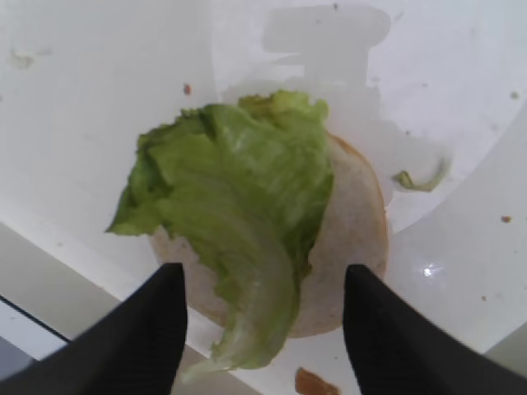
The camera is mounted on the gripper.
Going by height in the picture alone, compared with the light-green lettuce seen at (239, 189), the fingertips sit lower.
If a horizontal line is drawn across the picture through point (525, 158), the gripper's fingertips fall below it.
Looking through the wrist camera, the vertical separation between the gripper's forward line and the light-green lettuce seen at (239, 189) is 3 centimetres up.
